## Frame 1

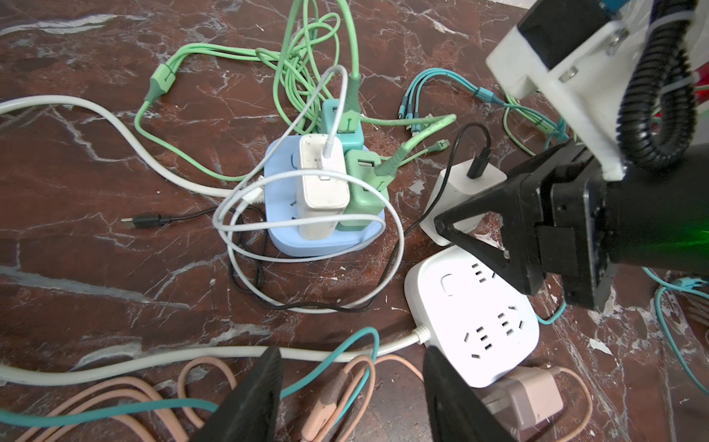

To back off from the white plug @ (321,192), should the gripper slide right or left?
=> right
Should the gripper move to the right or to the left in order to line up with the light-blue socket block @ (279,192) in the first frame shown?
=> left
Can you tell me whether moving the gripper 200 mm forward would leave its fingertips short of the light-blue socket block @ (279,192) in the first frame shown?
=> no
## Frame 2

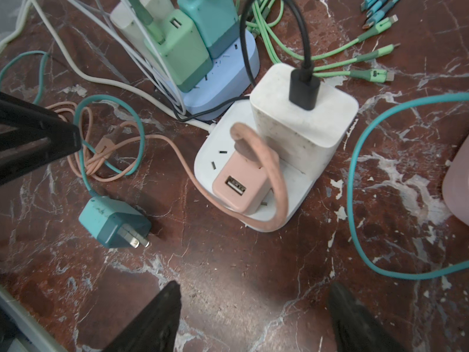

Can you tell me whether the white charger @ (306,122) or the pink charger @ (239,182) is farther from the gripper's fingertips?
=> white charger
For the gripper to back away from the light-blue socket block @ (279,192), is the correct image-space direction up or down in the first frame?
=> down
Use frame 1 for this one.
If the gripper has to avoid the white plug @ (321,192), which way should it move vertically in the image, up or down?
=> down
